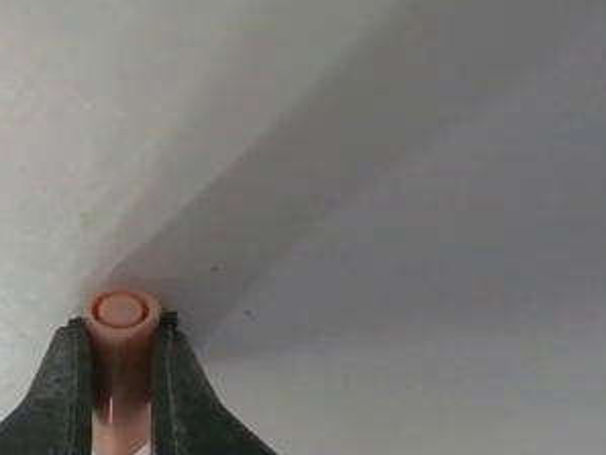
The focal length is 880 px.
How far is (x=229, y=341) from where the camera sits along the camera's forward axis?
148 millimetres

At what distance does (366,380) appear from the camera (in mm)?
152

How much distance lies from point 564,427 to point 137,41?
95 mm

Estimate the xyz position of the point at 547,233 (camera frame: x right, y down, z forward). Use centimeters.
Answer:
(3.4, 0.1, 13.5)

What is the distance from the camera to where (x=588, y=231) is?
0.135 meters

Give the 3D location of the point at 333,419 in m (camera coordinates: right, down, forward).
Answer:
(0.005, 0.034, 0.157)

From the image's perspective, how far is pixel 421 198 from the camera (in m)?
0.133

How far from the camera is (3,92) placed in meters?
0.125

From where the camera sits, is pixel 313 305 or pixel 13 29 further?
pixel 313 305

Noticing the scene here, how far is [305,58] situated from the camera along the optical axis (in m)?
0.122

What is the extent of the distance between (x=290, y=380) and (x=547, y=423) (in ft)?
0.140

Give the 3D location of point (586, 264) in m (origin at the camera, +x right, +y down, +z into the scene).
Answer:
(0.040, 0.005, 0.138)

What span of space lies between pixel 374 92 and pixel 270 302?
1.54 inches

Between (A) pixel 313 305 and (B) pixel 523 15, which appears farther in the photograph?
(A) pixel 313 305

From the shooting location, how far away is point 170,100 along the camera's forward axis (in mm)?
125

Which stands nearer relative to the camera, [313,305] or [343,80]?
[343,80]

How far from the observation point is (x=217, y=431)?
0.321 ft

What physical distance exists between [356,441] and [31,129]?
0.259ft

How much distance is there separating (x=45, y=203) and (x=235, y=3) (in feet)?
0.144

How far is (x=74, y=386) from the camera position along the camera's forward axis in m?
0.109

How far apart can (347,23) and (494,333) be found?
56mm
